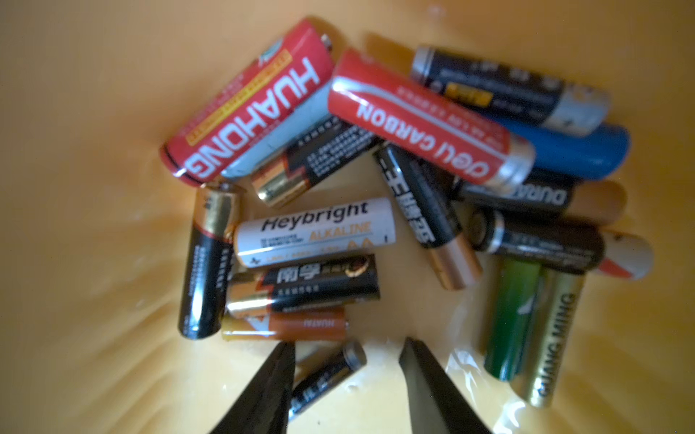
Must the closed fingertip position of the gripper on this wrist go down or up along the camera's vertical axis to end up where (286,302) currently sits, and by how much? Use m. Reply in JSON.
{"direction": "up", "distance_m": 0.024}

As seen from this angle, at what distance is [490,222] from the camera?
0.072 metres

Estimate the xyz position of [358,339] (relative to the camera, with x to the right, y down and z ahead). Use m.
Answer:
(0.005, 0.045, 0.094)

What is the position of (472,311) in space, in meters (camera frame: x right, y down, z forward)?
(0.047, 0.033, 0.090)

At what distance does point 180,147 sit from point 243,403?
0.223 feet

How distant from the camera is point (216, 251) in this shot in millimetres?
78

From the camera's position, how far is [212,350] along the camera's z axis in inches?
3.82

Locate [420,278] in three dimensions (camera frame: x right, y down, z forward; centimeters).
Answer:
(2.7, 2.1, 8.9)

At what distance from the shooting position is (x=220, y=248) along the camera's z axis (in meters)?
0.079

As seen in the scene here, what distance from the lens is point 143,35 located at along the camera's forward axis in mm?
68

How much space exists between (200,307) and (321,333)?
0.041m

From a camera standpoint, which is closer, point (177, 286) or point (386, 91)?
point (386, 91)

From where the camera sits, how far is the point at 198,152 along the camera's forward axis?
2.67 inches

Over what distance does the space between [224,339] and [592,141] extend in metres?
0.128

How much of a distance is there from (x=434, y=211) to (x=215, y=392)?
0.110 meters

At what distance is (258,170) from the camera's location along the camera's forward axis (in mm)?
75

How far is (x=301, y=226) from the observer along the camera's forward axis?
0.244ft

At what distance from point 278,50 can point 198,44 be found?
0.027m

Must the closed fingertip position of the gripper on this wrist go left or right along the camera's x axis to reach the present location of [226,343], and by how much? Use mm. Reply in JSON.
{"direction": "left", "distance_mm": 48}

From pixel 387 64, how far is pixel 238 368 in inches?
4.62

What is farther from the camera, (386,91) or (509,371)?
(509,371)

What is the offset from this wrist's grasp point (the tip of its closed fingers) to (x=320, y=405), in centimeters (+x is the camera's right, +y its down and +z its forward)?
(-1.1, 2.2, 0.5)

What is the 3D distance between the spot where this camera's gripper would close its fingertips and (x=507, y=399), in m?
0.067

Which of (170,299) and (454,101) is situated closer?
(454,101)

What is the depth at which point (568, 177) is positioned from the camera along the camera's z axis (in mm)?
70
